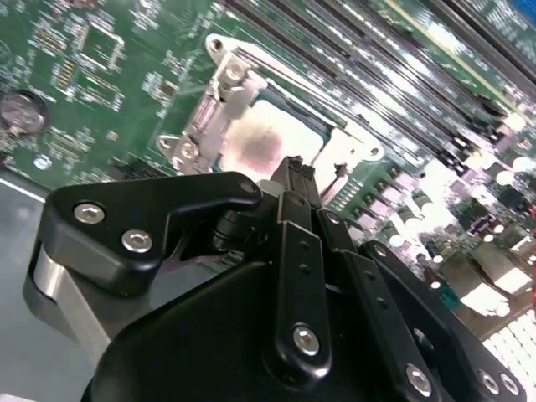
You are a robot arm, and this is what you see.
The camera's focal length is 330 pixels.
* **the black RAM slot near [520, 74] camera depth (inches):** 6
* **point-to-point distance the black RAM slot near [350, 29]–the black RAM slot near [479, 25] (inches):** 2
